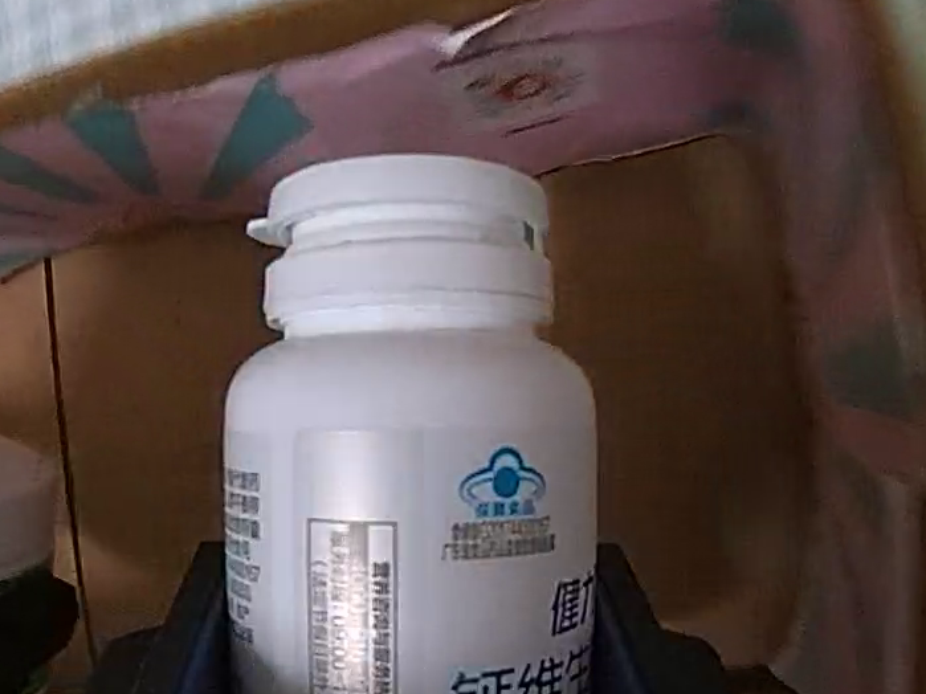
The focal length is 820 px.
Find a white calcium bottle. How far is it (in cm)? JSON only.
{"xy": [410, 583], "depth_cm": 9.0}
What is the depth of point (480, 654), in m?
0.090
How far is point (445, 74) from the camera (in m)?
0.133
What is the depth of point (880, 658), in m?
0.110
